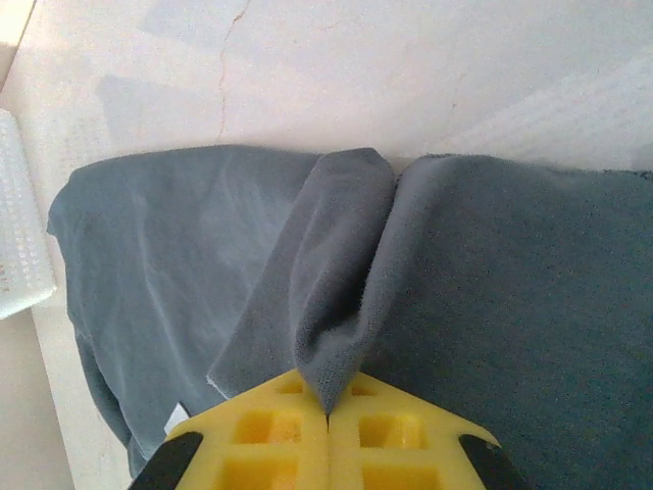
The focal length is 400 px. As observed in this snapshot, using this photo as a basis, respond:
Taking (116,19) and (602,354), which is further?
(116,19)

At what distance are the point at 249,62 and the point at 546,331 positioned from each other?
0.749 feet

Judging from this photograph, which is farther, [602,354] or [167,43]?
[167,43]

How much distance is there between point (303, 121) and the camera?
0.772ft

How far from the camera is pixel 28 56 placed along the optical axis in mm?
512

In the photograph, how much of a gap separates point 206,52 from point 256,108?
0.068 metres

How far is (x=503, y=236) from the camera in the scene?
13.0cm

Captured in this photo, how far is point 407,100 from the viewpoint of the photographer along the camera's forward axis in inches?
7.56

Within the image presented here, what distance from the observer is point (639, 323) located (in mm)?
121

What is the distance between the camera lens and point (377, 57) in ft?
0.653

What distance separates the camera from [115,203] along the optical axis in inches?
14.05

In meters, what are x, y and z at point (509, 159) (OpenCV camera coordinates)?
(0.077, -0.036, 0.167)

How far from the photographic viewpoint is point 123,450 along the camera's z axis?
1.628 feet

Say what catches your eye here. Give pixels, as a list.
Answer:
- grey cloth (342, 255)

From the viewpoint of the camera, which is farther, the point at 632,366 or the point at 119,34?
the point at 119,34

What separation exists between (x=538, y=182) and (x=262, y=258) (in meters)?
0.164

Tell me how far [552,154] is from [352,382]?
0.423 feet

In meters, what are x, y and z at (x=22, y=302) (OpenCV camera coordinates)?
(-0.402, 0.077, 0.530)
